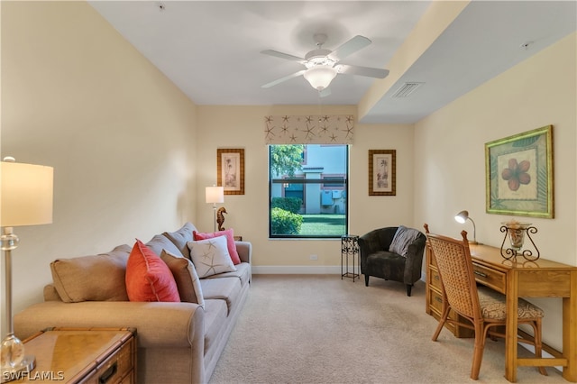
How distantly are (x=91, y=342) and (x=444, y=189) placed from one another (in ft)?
13.4

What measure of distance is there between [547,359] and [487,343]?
0.55 meters

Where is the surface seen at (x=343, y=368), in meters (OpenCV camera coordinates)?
(0.43, 1.37, 2.19)

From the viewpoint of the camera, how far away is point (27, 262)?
1760mm

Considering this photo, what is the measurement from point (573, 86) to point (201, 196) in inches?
182

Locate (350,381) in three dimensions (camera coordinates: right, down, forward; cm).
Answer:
(45, 137, 203)

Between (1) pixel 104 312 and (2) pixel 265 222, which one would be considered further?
(2) pixel 265 222

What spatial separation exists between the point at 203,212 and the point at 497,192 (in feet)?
13.5

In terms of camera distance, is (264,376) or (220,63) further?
(220,63)

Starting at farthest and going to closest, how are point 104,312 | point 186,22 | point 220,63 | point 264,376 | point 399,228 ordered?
point 399,228, point 220,63, point 186,22, point 264,376, point 104,312

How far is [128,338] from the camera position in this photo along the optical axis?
150 centimetres

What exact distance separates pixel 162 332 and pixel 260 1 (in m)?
2.43

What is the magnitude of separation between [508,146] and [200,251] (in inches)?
130

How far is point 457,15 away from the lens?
1.86 meters

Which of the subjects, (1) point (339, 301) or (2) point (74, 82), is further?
(1) point (339, 301)

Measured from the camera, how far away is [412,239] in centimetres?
396

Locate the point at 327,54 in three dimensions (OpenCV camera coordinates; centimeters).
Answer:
(34, -118, 243)

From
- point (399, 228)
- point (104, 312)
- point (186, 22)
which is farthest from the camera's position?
point (399, 228)

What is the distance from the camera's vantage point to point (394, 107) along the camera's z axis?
391 cm

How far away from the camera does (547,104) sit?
2295 mm

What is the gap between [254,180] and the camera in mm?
4855

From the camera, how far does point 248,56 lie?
308 cm

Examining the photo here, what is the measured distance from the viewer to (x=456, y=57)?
7.97ft
